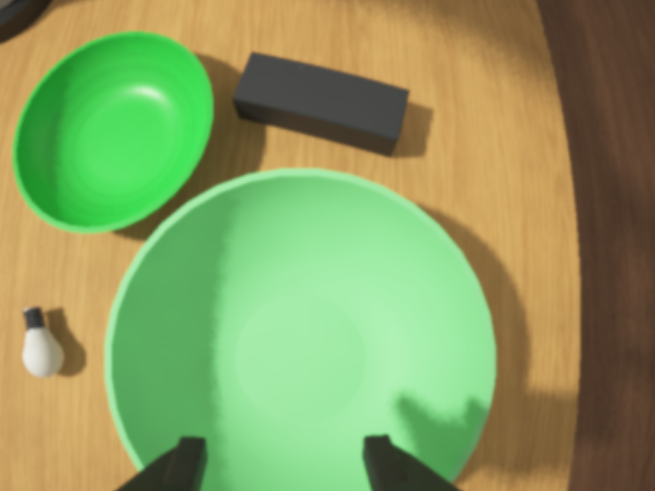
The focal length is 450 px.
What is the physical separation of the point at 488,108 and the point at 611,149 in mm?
914

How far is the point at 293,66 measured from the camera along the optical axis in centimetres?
21.1

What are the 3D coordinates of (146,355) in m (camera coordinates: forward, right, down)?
(0.177, -0.077, 0.047)

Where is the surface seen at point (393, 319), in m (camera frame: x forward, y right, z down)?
(0.204, 0.031, 0.034)

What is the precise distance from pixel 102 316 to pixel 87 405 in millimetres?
48

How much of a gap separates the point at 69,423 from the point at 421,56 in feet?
0.921

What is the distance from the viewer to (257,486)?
17.6 centimetres

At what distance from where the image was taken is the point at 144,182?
0.217 metres

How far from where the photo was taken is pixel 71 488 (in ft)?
0.620

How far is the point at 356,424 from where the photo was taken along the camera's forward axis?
0.198 meters

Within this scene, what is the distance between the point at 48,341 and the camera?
0.189 meters

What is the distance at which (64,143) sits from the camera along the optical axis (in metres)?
0.217

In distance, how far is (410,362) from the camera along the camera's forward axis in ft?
0.651

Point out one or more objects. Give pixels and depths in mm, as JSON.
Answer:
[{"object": "bowl", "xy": [298, 352], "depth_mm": 205}, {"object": "bulb", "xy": [40, 346], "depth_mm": 184}, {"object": "block", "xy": [321, 103], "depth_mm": 207}]
